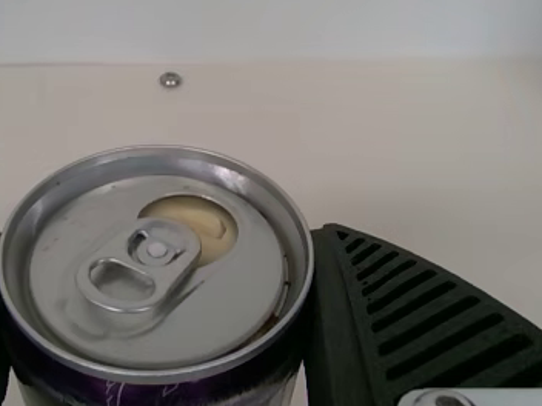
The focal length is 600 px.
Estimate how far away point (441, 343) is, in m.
0.09
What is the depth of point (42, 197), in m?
0.12
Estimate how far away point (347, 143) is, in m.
0.36
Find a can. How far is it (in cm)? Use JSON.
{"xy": [156, 265], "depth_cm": 10.8}
